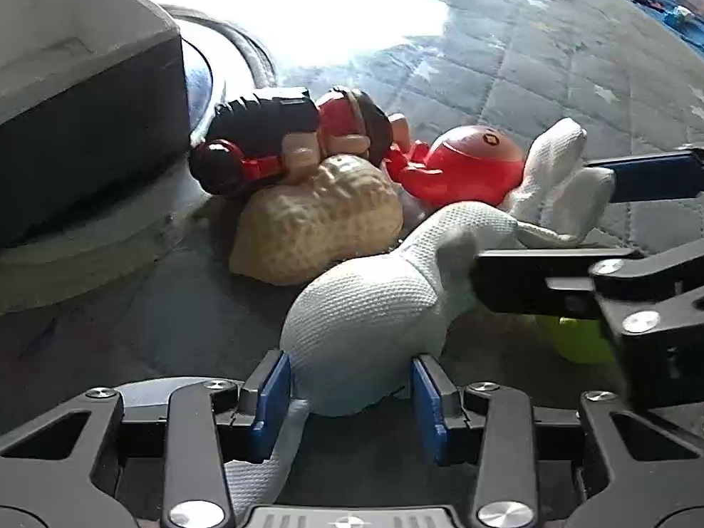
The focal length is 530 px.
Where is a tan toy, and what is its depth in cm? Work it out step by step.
Pixel: (345, 212)
Opposite edges: (232, 250), (395, 190)
Size in pixels = √((395 - 232)² + (250 - 190)²) = 174 px
Real size ≈ 7.0 cm
Depth = focal length · real size / size in pixels = 530 · 7.0 / 174 = 21.3 cm
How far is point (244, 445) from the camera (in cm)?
10.1
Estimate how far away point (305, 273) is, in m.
0.202
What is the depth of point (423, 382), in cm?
12.5
